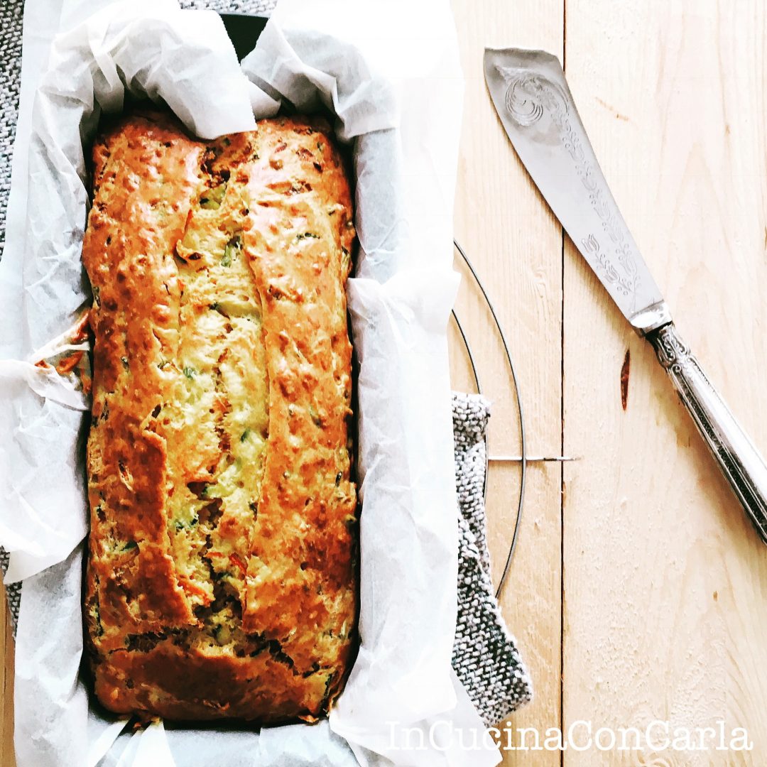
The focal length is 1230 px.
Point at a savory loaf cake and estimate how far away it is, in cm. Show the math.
Pixel: (221, 421)
Endpoints: (216, 140), (221, 716)
Size in pixels = sqrt((221 - 216)**2 + (716 - 140)**2) = 576 px
True size ~ 23.5 cm
Depth = focal length * true size / size in pixels = 1230 * 23.5 / 576 = 50.2 cm
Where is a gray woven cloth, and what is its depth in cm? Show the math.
Pixel: (476, 586)
Endpoints: (461, 395), (494, 721)
Size in pixels = sqrt((494 - 461)**2 + (721 - 395)**2) = 328 px
True size ~ 14.5 cm
Depth = focal length * true size / size in pixels = 1230 * 14.5 / 328 = 54.4 cm
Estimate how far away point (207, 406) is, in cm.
50.1
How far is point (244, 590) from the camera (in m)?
0.495
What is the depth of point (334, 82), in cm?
51.9
